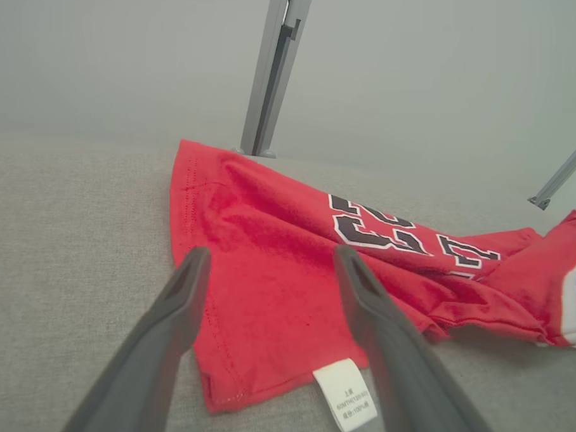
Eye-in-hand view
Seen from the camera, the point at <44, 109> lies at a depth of 533 mm.
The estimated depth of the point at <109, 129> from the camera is 586 mm.
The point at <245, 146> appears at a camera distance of 693 mm.
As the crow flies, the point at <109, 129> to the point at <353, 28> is 502 mm.
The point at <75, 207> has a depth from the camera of 219 mm.
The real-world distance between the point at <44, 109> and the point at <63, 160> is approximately 373 mm.
